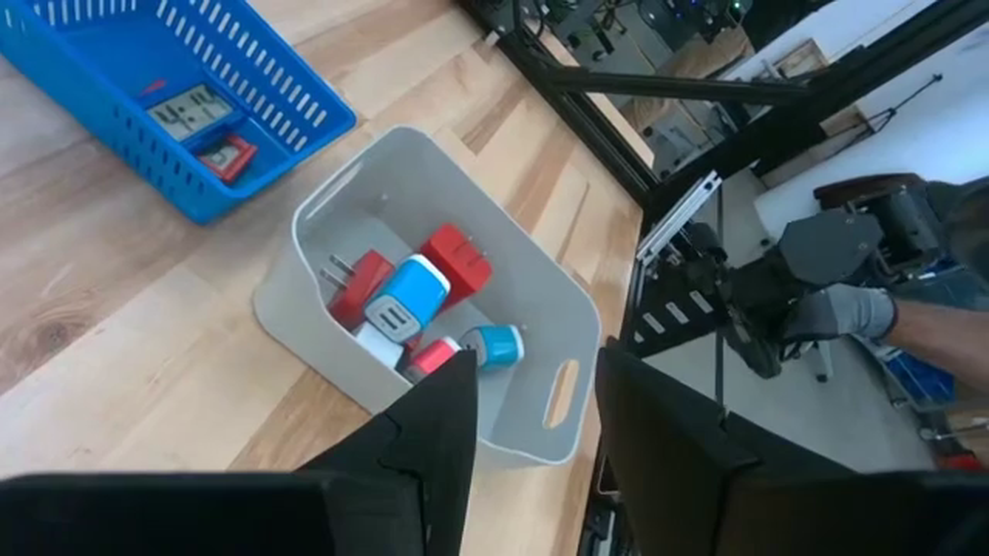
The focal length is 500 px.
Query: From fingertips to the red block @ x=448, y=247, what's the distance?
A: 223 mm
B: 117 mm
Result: A
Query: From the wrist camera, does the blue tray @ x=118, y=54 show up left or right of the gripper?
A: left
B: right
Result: A
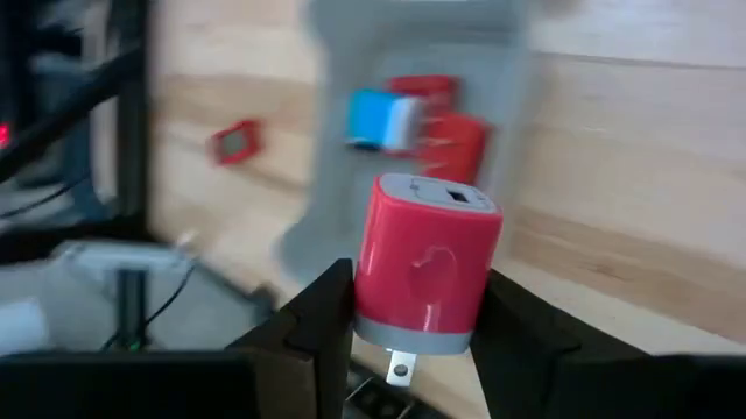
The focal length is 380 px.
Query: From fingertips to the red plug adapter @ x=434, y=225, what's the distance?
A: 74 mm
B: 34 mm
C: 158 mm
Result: B
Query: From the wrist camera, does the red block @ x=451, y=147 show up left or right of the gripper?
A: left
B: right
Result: B
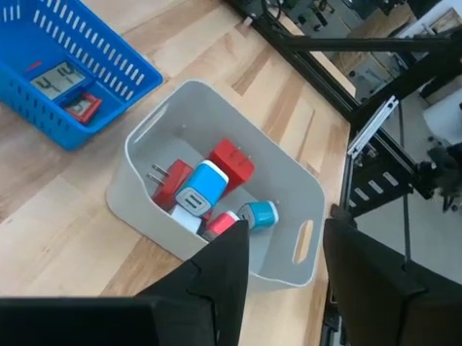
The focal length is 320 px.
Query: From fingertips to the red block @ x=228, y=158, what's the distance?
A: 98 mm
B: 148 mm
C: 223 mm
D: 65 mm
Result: C
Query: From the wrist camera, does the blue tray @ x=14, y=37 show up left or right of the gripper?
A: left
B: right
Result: A
